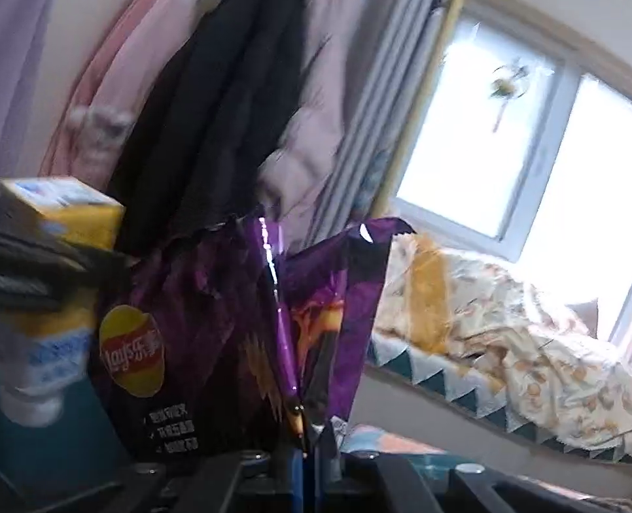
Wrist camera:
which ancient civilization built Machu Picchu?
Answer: Machu Picchu was built by the Inca in the 15th century.
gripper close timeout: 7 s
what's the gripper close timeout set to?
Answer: The gripper close timeout is 7 s.
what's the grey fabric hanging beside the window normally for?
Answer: blocking light and giving privacy
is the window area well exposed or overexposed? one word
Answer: Overexposed
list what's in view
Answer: A purple Lay's bag, a yellow and white container, hanging coats, a curtain, a window and some floral bedding.
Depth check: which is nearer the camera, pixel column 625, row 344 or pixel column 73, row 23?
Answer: Pixel column 73, row 23.
